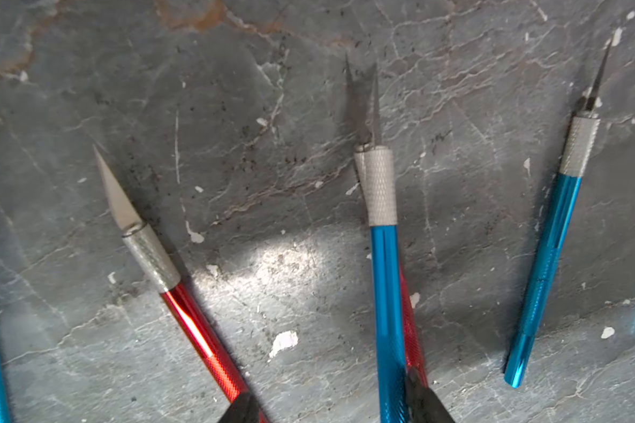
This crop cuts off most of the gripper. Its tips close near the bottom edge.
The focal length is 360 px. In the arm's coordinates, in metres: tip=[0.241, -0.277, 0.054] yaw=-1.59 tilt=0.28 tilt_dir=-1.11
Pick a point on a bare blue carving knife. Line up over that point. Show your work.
Bare blue carving knife: at (385, 323)
Going straight down, the gripper lands at: (307, 320)
Gap right in the image ≈ 0.018 m
Gap up in the image ≈ 0.016 m
Image right, in the arm's axes = (cos(yaw), sin(yaw)) = (cos(-1.59), sin(-1.59)) = (-0.019, -1.000)
Image up, in the arm's axes = (-sin(yaw), cos(yaw)) = (1.000, -0.019)
Move = gap right × image right + gap up × image up = 0.018 × (-0.019, -1.000) + 0.016 × (1.000, -0.019) = (0.016, -0.018) m
New position = tip + move = (0.241, -0.277) + (0.016, -0.018) = (0.257, -0.295) m
Length of the move = √(0.016² + (-0.018)²) = 0.024 m
Already lined up (within 0.02 m)? 0.024 ≥ 0.02, so no
